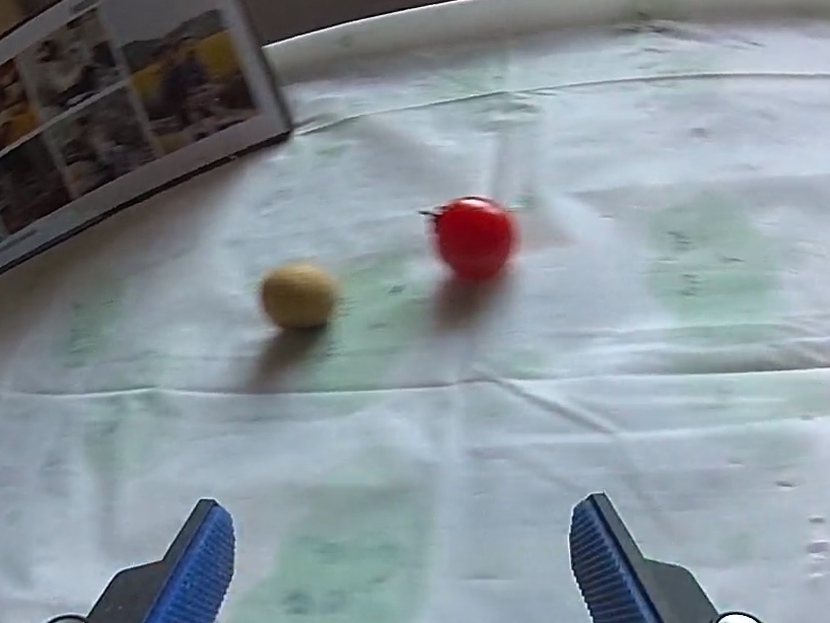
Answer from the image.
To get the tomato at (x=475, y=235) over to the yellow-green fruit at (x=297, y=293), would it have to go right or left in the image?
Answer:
left
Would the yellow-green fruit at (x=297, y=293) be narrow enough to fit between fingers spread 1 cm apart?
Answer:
no
